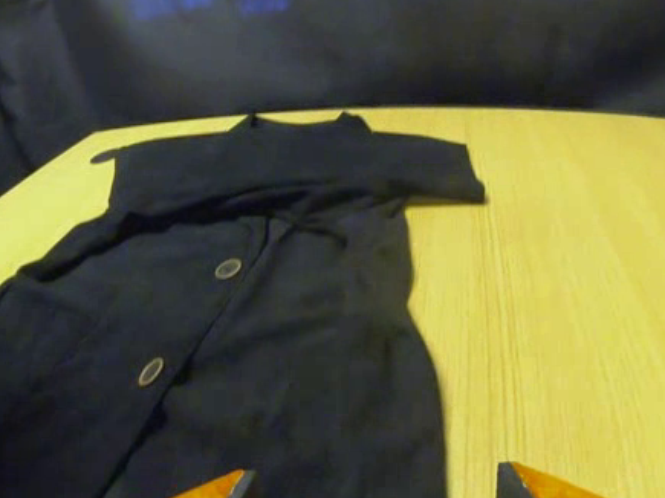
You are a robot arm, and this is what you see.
Q1. I want to know how far the surface at <528, 162> is from the camera. In m, please.
A1. 0.496

Q2. how far away is the surface at <598, 214> from the surface at <132, 188>
In m, please.
A2. 0.428

Q3. Work out how far the surface at <598, 214> is from the camera's viewpoint. In m, please.
A3. 0.392

